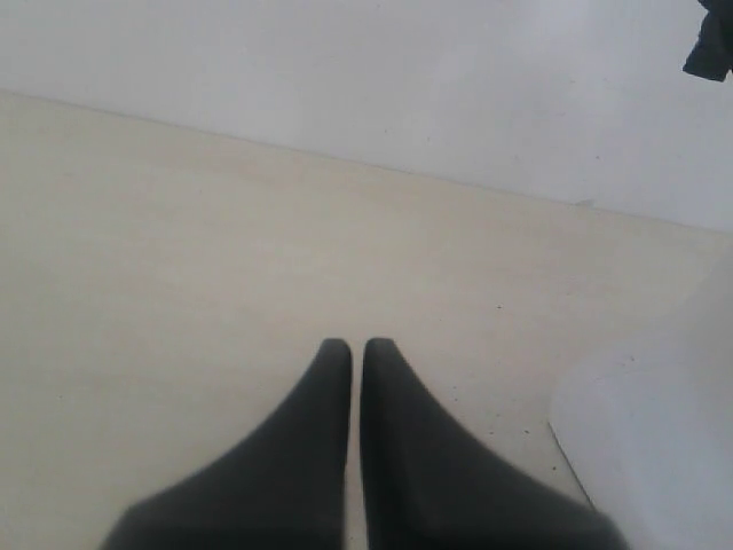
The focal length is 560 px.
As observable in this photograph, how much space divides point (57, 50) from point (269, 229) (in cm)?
31.7

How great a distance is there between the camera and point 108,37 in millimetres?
599

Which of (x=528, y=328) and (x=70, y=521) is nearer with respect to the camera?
(x=70, y=521)

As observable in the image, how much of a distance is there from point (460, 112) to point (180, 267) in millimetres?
387

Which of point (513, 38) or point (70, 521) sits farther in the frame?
point (513, 38)

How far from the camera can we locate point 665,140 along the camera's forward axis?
2.304 ft

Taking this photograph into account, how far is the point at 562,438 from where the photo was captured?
1.262ft

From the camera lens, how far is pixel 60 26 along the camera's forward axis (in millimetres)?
591

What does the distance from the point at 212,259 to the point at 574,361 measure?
307 millimetres

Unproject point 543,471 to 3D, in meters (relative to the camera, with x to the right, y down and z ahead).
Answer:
(0.113, 0.140, 0.359)

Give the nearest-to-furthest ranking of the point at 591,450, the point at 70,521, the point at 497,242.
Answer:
1. the point at 70,521
2. the point at 591,450
3. the point at 497,242

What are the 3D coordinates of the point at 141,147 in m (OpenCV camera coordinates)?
(-0.235, -0.108, 0.598)

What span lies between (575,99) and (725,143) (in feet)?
0.678

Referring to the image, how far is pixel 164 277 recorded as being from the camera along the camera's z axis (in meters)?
0.433

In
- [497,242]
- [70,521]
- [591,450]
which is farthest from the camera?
[497,242]

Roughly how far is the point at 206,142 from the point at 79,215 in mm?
201

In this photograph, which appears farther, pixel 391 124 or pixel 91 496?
pixel 391 124

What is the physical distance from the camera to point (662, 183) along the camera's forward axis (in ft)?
2.423

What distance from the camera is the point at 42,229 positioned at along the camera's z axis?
44.8 centimetres

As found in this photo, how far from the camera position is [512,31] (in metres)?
0.618

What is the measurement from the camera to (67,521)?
10.65 inches

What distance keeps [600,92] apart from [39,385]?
63.0 cm

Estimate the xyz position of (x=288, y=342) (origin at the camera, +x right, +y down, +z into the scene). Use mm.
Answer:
(-55, 66, 404)
